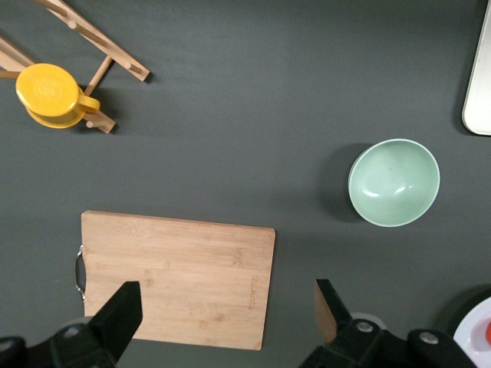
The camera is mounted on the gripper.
to point at the pale green bowl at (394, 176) how must the gripper move in left right and up down
No need to be exact. Reply in plain English. -> Approximately 249 mm to the right and 51 mm up.
Robot self-check: advance 400 mm in gripper direction; still short of the wooden cutting board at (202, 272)? -> No
How far ahead of the fingertips, along the gripper's axis, is the pale green bowl? No need to be exact. Reply in plain English. -> The pale green bowl: 324 mm.
Does the end effector have to travel left to line up with the wooden cutting board? -> Yes
